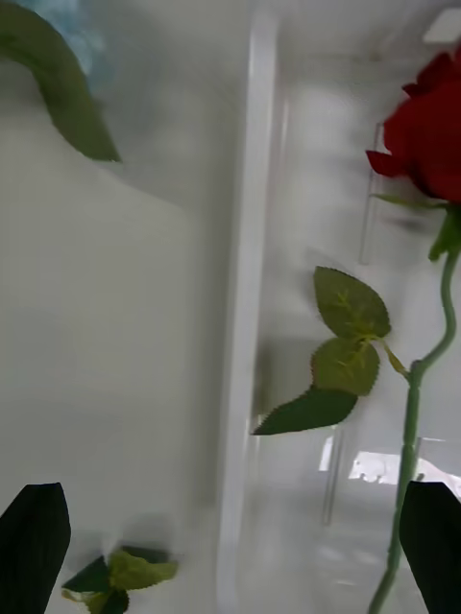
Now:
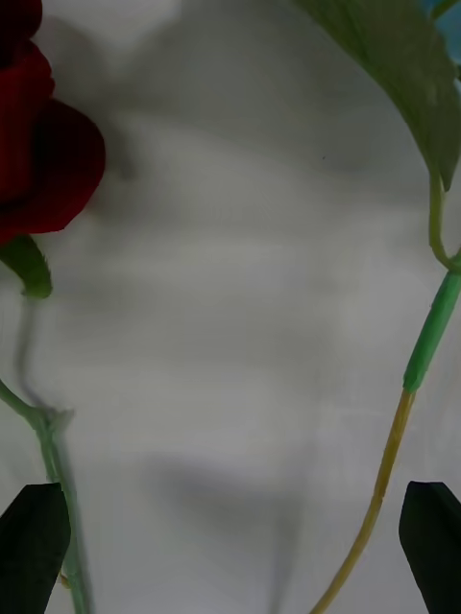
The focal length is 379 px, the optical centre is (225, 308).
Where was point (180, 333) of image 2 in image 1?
out of view
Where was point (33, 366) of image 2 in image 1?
out of view
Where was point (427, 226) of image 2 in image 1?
out of view
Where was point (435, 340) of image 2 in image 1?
out of view
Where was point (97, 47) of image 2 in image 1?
out of view
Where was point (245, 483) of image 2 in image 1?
out of view
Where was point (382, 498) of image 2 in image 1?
out of view
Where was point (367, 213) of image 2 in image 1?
out of view
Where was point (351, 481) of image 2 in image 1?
out of view
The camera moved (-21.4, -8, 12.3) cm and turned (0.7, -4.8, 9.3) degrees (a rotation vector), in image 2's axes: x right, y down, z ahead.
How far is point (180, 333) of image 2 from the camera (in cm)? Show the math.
In image 1: out of view, so can't triangulate
Depth ~ 13.1 cm
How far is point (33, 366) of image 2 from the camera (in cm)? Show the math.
In image 1: out of view, so can't triangulate
Depth ~ 14.2 cm
